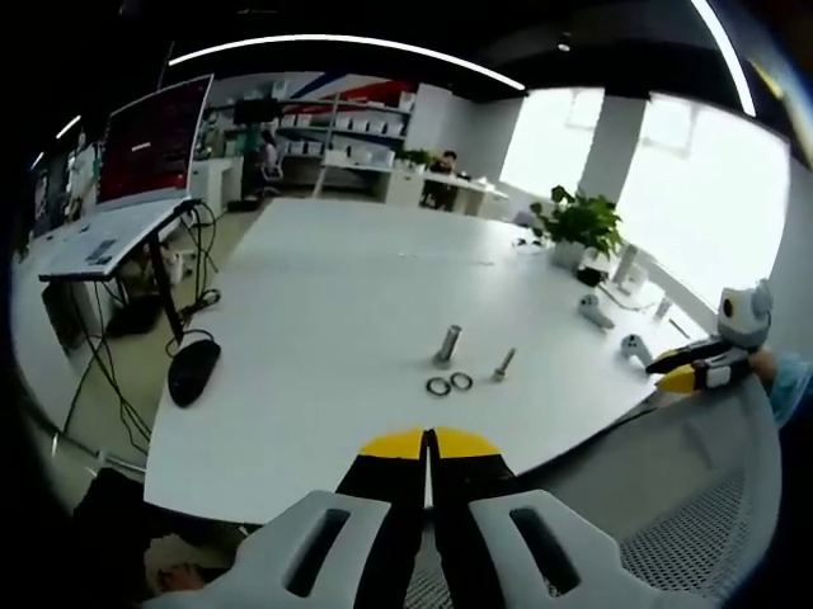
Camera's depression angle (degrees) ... 33
